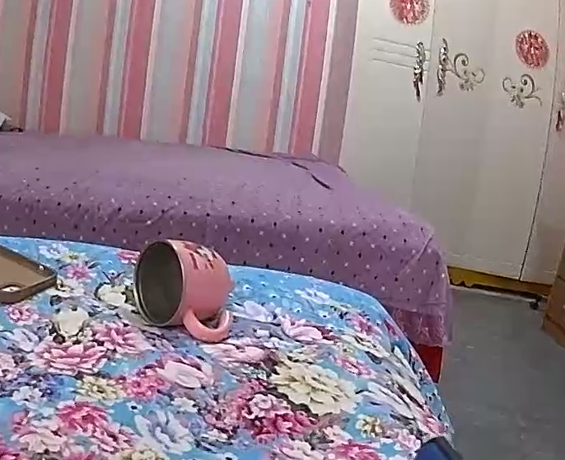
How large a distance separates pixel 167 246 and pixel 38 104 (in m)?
2.913

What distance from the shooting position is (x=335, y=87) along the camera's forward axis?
290.6 centimetres

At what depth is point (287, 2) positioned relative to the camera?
113.86 inches

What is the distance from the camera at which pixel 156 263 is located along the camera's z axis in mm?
459

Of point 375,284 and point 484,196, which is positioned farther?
point 484,196

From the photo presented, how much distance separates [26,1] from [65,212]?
2433 millimetres

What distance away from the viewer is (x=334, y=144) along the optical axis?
105.89 inches

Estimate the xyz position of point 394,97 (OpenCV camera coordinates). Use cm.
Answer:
(57.6, -66.9, 246.6)

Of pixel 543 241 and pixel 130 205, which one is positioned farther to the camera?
pixel 543 241

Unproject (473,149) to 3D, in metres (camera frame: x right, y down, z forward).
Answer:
(1.017, -0.441, 2.550)

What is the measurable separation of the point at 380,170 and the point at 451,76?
0.644 meters

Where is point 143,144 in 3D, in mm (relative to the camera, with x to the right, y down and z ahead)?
(-630, -404, 2273)

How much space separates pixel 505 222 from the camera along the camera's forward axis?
2.641 m

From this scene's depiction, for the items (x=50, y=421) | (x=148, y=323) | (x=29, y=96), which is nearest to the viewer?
(x=50, y=421)

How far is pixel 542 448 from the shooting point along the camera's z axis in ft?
3.952

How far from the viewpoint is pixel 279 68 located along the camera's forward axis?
2976 mm

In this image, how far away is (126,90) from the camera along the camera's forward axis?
2.911m

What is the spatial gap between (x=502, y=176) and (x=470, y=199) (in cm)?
23.7

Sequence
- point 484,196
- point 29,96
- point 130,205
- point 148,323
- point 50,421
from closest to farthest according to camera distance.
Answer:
point 50,421 → point 148,323 → point 130,205 → point 484,196 → point 29,96

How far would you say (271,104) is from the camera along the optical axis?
3.016 meters

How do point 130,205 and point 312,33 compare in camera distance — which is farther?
point 312,33

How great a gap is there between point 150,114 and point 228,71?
21.20 inches

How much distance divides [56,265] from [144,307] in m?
0.133
